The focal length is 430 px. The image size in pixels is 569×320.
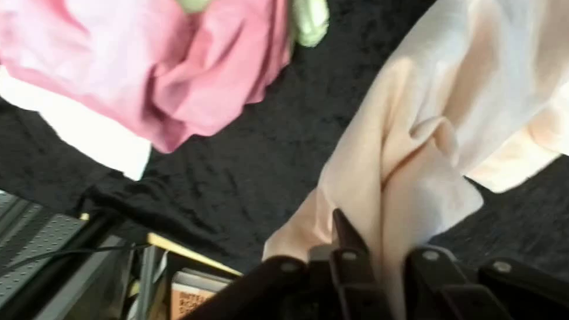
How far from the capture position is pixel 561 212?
414 millimetres

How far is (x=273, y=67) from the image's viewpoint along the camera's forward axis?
33.3 centimetres

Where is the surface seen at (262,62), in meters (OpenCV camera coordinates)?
(-0.016, -0.071, 0.316)

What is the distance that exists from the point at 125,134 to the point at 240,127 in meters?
0.12

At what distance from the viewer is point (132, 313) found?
5.786 feet

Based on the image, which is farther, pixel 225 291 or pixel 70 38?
pixel 70 38

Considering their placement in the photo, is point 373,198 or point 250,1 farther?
point 250,1

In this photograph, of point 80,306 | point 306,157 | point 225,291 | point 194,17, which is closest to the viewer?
point 225,291

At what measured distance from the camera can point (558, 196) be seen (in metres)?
0.41

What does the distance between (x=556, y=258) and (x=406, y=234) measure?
393 mm

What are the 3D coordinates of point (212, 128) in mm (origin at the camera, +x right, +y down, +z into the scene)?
(-59, -26, 355)

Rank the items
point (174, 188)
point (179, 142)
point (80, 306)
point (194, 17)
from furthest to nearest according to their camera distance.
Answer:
point (80, 306) → point (174, 188) → point (179, 142) → point (194, 17)

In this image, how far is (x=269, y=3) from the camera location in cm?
28.7

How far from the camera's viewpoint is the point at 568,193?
0.41 meters

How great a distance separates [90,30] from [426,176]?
0.27m

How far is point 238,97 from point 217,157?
13.6 centimetres

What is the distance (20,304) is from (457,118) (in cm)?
36.2

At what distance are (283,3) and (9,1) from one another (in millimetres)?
191

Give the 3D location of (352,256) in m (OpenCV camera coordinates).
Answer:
(0.020, 0.029, 0.125)

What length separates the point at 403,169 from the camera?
156 millimetres

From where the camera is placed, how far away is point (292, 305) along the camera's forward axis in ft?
0.38

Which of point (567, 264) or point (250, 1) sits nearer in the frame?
point (250, 1)

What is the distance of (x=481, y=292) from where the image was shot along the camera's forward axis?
0.10 metres
